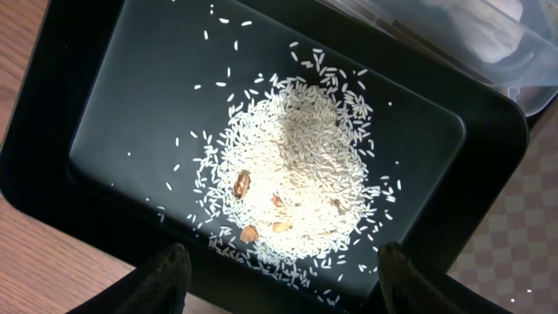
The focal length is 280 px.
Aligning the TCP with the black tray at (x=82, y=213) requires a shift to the left.
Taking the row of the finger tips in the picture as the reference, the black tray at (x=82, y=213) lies above it.
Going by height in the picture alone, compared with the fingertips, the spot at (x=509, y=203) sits higher.
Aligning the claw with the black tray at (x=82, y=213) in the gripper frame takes 13.6 cm to the left and 4.7 cm down.
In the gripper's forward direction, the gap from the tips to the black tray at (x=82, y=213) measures 8.5 cm.
